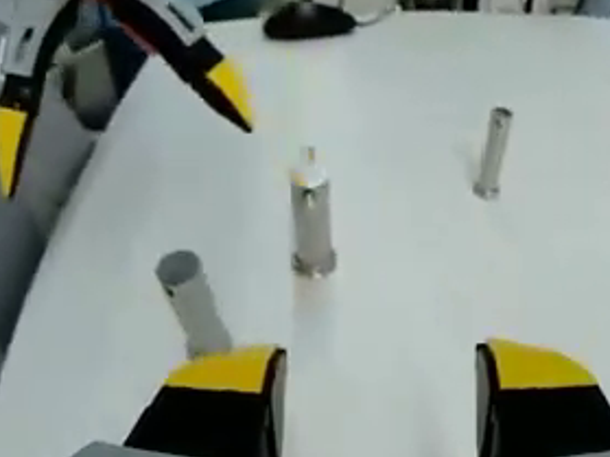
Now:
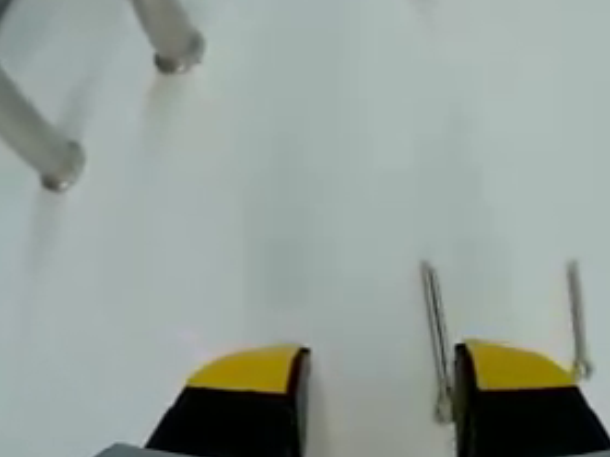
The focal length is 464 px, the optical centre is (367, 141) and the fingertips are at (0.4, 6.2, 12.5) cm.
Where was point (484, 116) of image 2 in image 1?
[559, 312]
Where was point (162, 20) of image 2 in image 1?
[319, 235]
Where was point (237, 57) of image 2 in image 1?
[366, 269]
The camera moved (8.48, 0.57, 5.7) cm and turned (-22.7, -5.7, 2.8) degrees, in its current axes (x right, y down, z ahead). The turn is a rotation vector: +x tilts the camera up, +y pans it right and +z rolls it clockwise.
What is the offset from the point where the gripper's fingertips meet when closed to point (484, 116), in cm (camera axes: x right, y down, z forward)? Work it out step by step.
Match in image 1: (559, 312)
Lens distortion: too large to triangulate
Depth ≈ 17.3 cm
Right of the camera = (x − centre x) × depth ÷ focal length = (484 − 367) × 17.3 ÷ 464 = 4.4 cm
Down from the camera = (y − centre y) × depth ÷ focal length = (116 − 141) × 17.3 ÷ 464 = -0.9 cm
From the fingertips = (right, down, depth) − fingertips = (4.4, -0.9, 17.3) − (0.4, 6.2, 12.5) = (4.0, -7.1, 4.8) cm
Would closing now pinch that exact spot? no
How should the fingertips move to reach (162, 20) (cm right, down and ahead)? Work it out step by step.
Match in image 1: (319, 235)
Lens distortion: too large to triangulate
Depth ≈ 17.8 cm
Right of the camera ≈ -8.7 cm
Down from the camera ≈ -5.1 cm
From the fingertips = (right, down, depth) − fingertips = (-8.7, -5.1, 17.8) − (0.4, 6.2, 12.5) = (-9.1, -11.3, 5.3) cm
Would closing now pinch that exact spot? no
